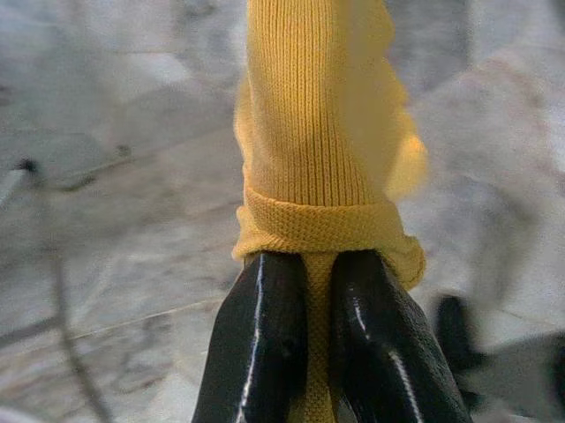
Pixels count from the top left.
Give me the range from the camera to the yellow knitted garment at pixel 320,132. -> About 7.7 cm.
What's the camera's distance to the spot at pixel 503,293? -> About 65.5 cm.
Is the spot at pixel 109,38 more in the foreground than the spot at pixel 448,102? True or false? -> False.
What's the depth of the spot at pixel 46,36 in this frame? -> About 82.8 cm.
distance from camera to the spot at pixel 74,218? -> About 74.7 cm.
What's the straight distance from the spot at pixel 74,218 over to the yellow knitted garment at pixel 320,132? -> About 80.8 cm.
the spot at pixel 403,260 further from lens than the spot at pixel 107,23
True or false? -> False.
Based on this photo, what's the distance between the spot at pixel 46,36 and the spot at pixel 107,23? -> About 14.8 cm.
